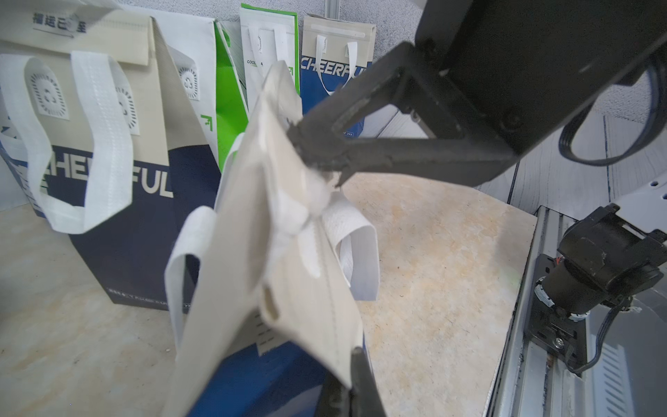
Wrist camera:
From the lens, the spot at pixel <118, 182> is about 6 inches away.
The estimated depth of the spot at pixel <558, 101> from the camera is 3 inches.
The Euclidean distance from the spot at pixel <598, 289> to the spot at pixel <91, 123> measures 21 inches.
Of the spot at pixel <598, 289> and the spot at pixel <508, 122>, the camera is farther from the spot at pixel <598, 289>.
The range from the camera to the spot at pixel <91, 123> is 6 inches.
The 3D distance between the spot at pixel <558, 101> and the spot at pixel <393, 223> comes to 16 inches.
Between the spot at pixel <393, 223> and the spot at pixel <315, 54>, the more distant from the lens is the spot at pixel <315, 54>.
